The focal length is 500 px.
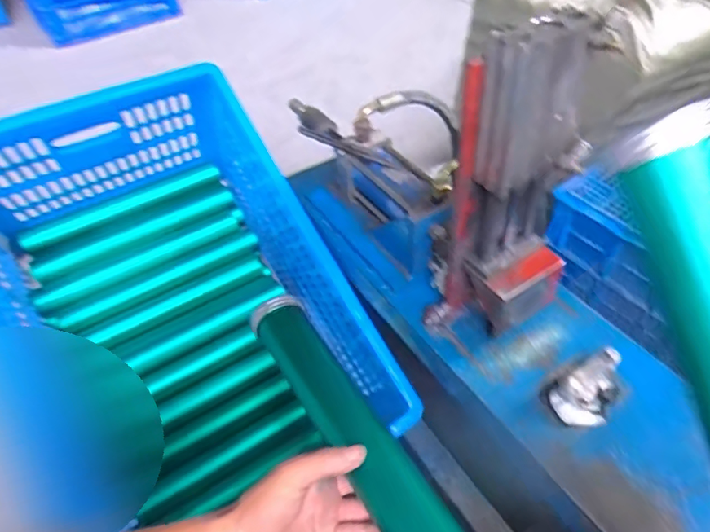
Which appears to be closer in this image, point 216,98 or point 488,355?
point 488,355

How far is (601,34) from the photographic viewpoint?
358mm

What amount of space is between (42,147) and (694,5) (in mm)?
1060

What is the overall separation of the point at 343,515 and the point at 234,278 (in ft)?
2.052

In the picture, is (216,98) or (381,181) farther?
(216,98)

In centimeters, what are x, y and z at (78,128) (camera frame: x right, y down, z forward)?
(-42.6, -21.4, 80.0)

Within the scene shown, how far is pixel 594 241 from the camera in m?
0.906

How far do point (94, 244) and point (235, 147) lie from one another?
32.1cm

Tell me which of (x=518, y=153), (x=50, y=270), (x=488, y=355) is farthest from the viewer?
(x=50, y=270)

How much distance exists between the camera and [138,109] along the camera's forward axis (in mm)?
826

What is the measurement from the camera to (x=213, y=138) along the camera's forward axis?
0.989 metres

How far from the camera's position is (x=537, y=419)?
51.5 cm

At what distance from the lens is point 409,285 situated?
0.644 meters

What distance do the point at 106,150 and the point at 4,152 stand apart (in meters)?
0.144

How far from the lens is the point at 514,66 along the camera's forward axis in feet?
1.178

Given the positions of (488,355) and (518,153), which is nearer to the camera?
(518,153)

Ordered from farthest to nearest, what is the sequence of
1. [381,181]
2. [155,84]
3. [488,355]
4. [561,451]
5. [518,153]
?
[155,84]
[381,181]
[488,355]
[561,451]
[518,153]

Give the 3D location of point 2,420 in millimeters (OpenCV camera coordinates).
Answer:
(-974, 431, 1440)

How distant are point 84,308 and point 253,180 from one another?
1.244 feet

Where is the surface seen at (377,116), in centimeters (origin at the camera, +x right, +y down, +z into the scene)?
(3.3, -21.2, 70.3)

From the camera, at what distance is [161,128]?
90.6 cm

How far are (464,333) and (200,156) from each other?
2.281 ft

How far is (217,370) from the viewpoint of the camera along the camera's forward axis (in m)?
0.876
